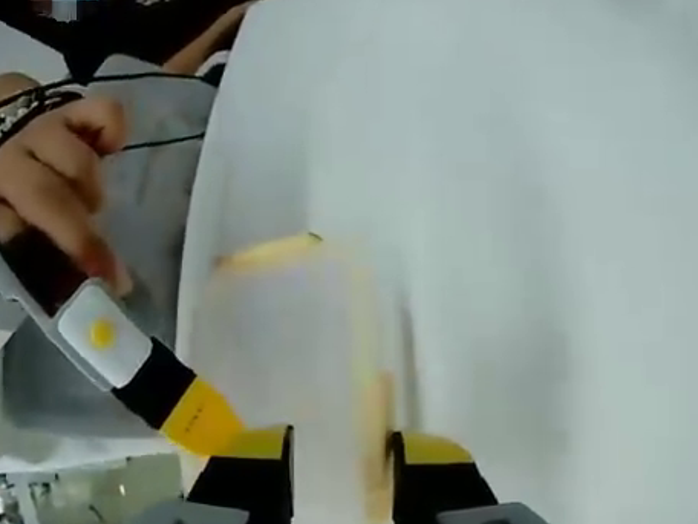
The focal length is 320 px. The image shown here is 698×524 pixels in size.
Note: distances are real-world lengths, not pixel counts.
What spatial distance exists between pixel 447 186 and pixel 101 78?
1.316ft

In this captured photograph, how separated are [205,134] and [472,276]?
1.191 ft

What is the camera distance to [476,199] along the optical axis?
0.624 ft

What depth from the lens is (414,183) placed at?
0.21m

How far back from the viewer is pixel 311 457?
0.18 metres

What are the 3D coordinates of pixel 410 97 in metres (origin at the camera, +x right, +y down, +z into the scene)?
(0.050, -0.132, 0.232)

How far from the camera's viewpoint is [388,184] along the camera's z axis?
0.719 ft

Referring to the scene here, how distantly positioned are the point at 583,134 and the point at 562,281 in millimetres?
108

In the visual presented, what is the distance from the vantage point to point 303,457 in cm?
18.6

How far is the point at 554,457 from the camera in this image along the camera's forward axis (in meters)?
0.13

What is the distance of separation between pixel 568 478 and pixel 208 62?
92.5 cm

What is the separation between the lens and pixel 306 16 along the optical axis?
345 mm

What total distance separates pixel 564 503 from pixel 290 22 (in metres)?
0.57

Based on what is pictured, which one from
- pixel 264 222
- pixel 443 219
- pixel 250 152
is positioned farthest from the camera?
pixel 250 152

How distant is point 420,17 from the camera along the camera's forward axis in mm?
258

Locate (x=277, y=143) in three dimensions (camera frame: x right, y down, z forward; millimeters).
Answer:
(-64, -111, 281)

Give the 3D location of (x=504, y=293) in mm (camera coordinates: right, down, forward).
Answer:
(88, 16, 169)

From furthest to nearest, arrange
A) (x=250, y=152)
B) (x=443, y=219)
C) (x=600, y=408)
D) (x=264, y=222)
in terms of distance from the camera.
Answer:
(x=250, y=152) > (x=264, y=222) > (x=443, y=219) > (x=600, y=408)

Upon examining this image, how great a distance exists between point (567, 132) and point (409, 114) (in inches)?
4.67

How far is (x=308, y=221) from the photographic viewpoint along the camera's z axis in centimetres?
24.0

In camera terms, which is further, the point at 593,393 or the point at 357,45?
the point at 357,45

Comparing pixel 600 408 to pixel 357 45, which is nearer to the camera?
pixel 600 408

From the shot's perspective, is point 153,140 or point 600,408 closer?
point 600,408
